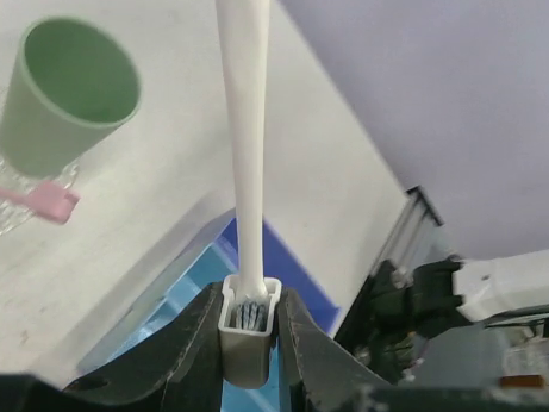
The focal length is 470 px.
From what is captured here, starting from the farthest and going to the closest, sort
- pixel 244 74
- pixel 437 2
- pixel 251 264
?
1. pixel 437 2
2. pixel 251 264
3. pixel 244 74

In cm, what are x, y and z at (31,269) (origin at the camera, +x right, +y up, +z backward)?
(-20.7, -5.4, -39.1)

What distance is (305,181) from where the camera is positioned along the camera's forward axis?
0.68 meters

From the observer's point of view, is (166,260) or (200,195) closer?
(166,260)

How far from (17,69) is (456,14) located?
0.62 meters

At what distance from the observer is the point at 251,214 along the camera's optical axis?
11.5 cm

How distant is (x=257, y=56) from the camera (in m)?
0.09

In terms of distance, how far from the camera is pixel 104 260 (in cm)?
43.8

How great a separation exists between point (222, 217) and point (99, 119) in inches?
6.39

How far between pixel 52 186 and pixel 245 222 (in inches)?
8.89

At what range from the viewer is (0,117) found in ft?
1.25

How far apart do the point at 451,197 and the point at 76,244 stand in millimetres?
672

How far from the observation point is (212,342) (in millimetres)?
93

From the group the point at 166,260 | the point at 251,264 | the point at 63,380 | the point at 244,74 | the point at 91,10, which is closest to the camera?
the point at 244,74

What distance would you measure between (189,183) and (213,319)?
439mm

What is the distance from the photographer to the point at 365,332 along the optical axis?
0.64 m

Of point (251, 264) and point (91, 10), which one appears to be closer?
point (251, 264)

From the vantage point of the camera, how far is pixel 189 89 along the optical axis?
1.927 feet

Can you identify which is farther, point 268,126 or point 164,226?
point 268,126

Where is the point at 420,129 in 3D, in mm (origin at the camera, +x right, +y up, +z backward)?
(253, 132, -826)

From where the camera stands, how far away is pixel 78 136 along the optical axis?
1.118ft

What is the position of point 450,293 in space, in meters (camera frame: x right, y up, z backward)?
(0.219, -0.109, -0.576)

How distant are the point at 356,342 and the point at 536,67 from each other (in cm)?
47.4
